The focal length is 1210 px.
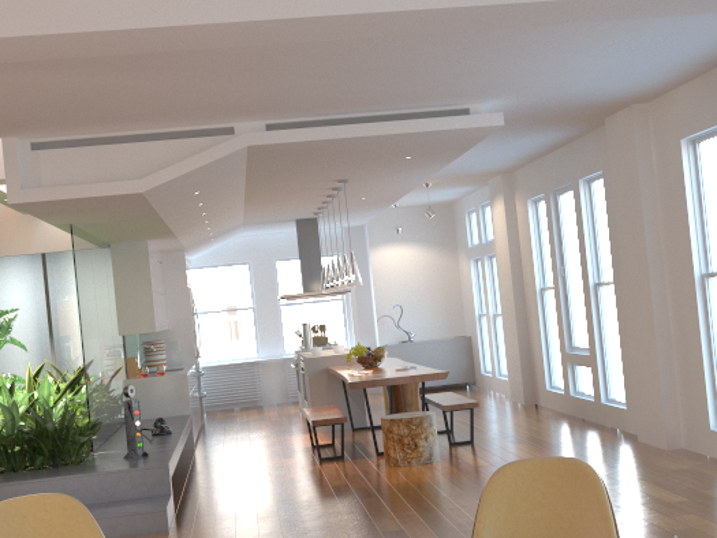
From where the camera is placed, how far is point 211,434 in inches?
565

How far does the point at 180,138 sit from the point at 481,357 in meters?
9.32

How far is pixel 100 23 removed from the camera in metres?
5.14

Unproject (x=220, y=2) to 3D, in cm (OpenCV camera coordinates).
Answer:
(-59, -114, 519)

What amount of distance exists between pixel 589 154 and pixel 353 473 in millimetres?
3644

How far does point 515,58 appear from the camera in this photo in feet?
23.0

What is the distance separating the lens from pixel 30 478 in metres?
8.68

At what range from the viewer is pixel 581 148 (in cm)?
1125

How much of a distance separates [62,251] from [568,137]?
19.2 ft

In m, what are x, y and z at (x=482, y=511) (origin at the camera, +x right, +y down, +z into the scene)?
(0.46, 0.89, 4.41)

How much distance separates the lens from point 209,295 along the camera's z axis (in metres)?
18.3

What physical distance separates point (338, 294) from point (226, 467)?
4645mm

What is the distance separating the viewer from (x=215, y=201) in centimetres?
1107

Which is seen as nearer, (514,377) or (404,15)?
(404,15)

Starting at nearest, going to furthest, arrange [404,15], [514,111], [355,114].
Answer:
[404,15], [355,114], [514,111]

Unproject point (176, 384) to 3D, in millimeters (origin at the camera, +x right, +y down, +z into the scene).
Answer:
(-1933, 1231, 12987)

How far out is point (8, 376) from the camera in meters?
12.5

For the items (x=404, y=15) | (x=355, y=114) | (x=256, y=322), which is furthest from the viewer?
(x=256, y=322)

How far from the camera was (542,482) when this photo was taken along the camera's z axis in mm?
4453

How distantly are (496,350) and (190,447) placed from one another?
4.84 meters

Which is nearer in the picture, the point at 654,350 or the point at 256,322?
the point at 654,350

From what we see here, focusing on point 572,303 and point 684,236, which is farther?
point 572,303

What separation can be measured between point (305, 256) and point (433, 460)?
604cm
